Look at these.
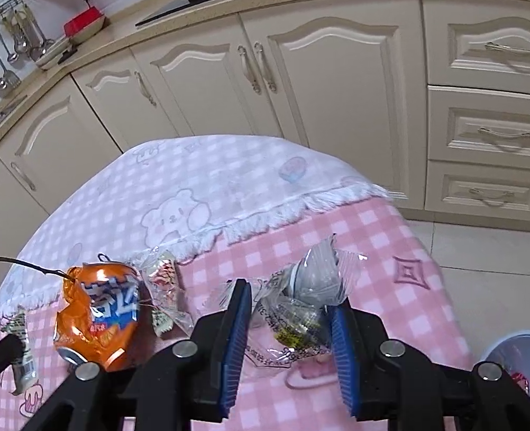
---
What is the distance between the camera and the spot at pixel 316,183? 28.6 cm.
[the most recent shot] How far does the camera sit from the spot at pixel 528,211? 74.7 cm.
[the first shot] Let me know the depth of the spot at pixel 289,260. 24.8 cm.
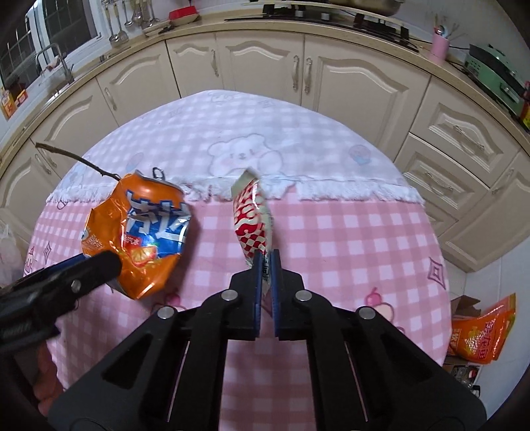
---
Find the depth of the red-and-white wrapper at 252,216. 12.9 cm.
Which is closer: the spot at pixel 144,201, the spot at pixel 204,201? The spot at pixel 144,201.
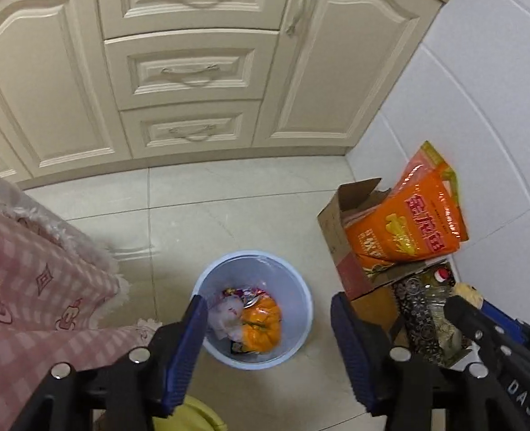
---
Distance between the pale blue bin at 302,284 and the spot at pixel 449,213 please 42.9 cm.
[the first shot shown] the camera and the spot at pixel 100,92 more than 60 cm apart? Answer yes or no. Yes.
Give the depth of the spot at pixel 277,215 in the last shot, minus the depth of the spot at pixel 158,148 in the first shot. 52.9 cm.
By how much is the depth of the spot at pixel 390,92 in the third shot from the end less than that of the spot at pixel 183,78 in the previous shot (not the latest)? 25.8 cm.
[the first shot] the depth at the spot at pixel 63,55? 118.6 cm.
